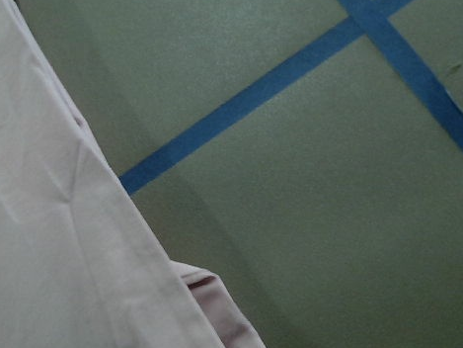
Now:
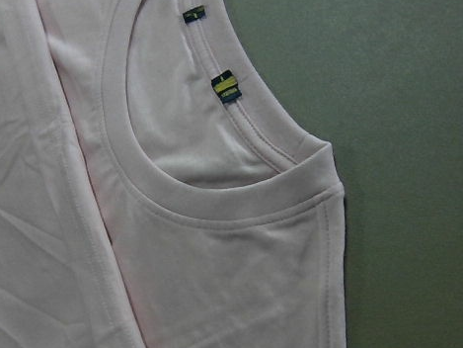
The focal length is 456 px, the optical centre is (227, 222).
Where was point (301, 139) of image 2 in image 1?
out of view
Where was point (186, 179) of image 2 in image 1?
out of view
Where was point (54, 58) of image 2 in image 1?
out of view
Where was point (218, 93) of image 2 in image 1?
out of view
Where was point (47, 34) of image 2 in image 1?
out of view
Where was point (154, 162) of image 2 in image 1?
out of view
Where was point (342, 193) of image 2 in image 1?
out of view
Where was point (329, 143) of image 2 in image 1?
out of view
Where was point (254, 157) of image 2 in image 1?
out of view
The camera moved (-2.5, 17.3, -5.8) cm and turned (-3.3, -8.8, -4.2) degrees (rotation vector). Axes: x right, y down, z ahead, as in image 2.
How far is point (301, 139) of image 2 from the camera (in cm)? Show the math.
In image 1: out of view, so can't triangulate
Depth by eye ≈ 21.6 cm
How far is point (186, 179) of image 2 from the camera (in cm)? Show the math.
In image 1: out of view, so can't triangulate
Depth by eye ≈ 23.6 cm
